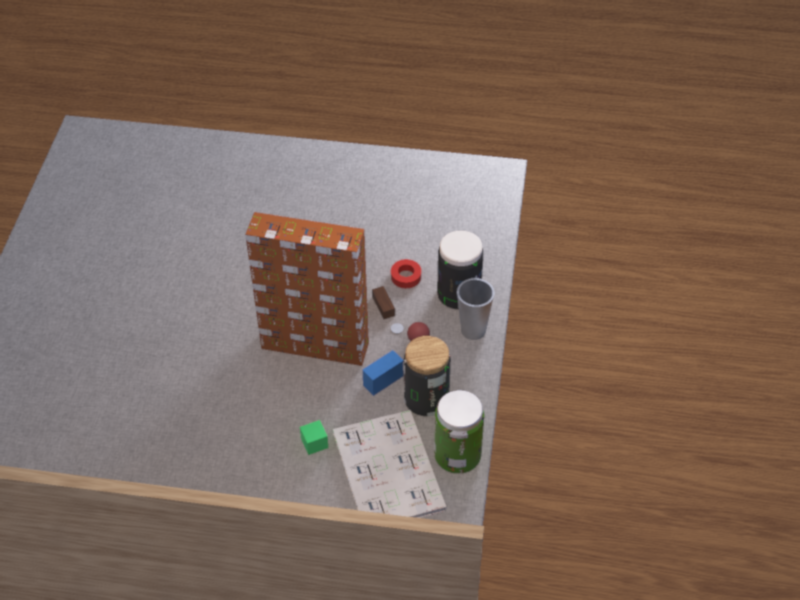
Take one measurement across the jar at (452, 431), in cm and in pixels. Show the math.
Physical size ≈ 7.8 cm
Endpoints: (435, 431), (482, 433)
Size in the image = sqrt((482 - 435)^2 + (433 - 431)^2) = 47 px
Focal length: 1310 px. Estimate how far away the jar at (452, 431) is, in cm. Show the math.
Distance from the camera = focal length * physical size / size in the image = 1310 * 7.8 / 47 = 217.4 cm
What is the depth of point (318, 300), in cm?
227.7
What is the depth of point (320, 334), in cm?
235.0
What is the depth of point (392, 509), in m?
2.18
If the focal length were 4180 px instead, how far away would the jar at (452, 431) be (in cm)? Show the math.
Distance from the camera = focal length * physical size / size in the image = 4180 * 7.8 / 47 = 693.7 cm
